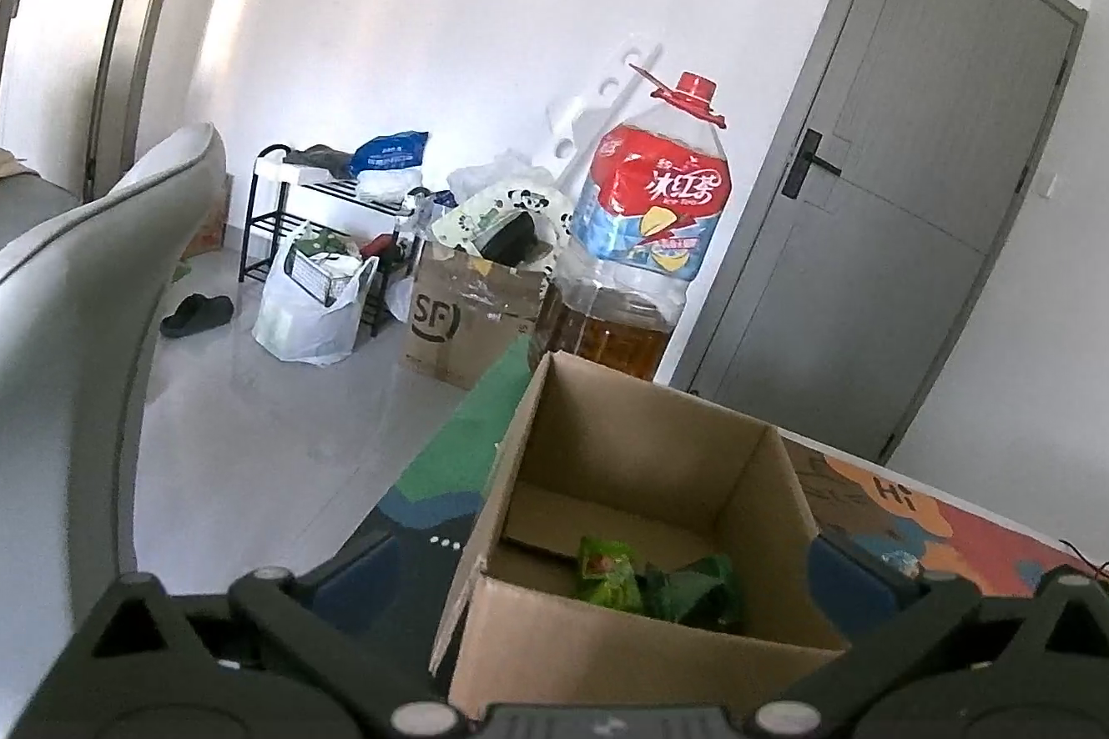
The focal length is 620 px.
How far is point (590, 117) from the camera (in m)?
1.713
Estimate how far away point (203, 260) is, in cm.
200.7
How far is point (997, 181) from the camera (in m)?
1.683
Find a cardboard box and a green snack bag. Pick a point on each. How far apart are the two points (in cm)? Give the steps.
Cardboard box: at (471, 305), depth: about 177.0 cm
Green snack bag: at (606, 576), depth: about 32.3 cm
Difference across the image: about 52.4 cm
Depth difference = 177.0 - 32.3 = 144.7 cm
Distance = sqrt(difference across the image^2 + depth difference^2) = sqrt(52.4^2 + 144.7^2) = 153.9 cm
